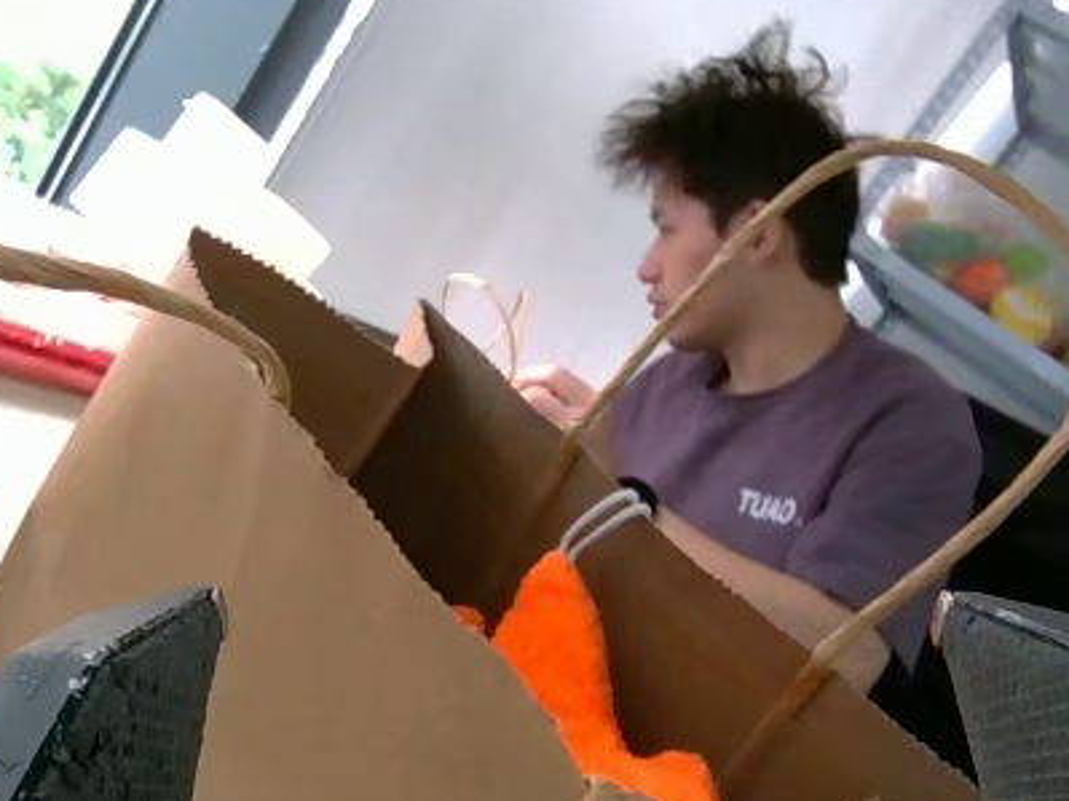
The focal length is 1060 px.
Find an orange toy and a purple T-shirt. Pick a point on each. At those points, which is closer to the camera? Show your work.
Orange toy: at (547, 638), depth ≈ 25.1 cm
Purple T-shirt: at (834, 478), depth ≈ 92.1 cm
Compare the depths: 25.1 < 92.1
Answer: orange toy
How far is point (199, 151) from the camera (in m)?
0.657
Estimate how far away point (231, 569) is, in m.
0.161
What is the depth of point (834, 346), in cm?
94.6
